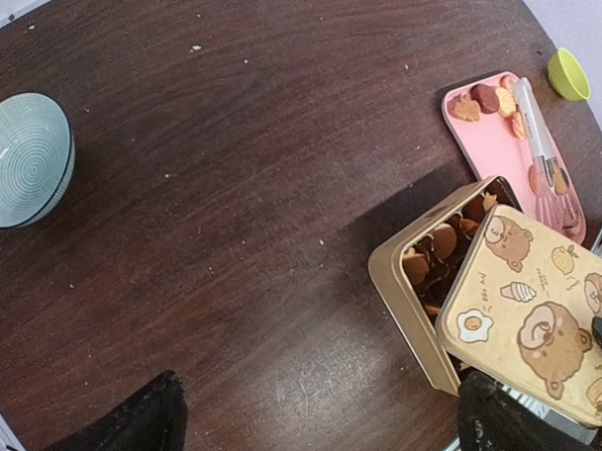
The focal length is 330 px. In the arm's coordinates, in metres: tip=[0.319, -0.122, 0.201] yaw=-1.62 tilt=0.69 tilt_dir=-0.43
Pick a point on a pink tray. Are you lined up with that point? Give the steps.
Pink tray: pixel (497, 159)
Where the gripper would land if lowered straight down: (254, 329)
Offset right in the picture ≈ 0.307 m
Offset up in the picture ≈ 0.201 m
Picture right, in the arm's axes = (cos(yaw), sin(yaw)) = (cos(-1.62), sin(-1.62)) = (-0.049, -0.999)
Picture up, in the arm's axes = (-sin(yaw), cos(yaw)) = (0.999, -0.049)
Move = offset right · picture right + offset up · picture up = 0.307 · (-0.049, -0.999) + 0.201 · (0.999, -0.049) = (0.186, -0.317) m
Goal = tip + move = (0.319, -0.122) + (0.186, -0.317) = (0.505, -0.439) m
Length of the move = √(0.186² + (-0.317)²) = 0.368 m
Lined up (within 0.02 m)? 0.368 ≥ 0.02, so no
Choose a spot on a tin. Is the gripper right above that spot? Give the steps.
Tin: pixel (404, 294)
Where the gripper would land if lowered straight down: (254, 329)
Offset right in the picture ≈ 0.120 m
Offset up in the picture ≈ 0.031 m
Picture right, in the arm's axes = (cos(yaw), sin(yaw)) = (cos(-1.62), sin(-1.62)) = (-0.049, -0.999)
Picture up, in the arm's axes = (-sin(yaw), cos(yaw)) = (0.999, -0.049)
Move = offset right · picture right + offset up · picture up = 0.120 · (-0.049, -0.999) + 0.031 · (0.999, -0.049) = (0.025, -0.121) m
Goal = tip + move = (0.319, -0.122) + (0.025, -0.121) = (0.344, -0.243) m
Length of the move = √(0.025² + (-0.121)²) = 0.124 m
Lined up (within 0.02 m)? 0.124 ≥ 0.02, so no
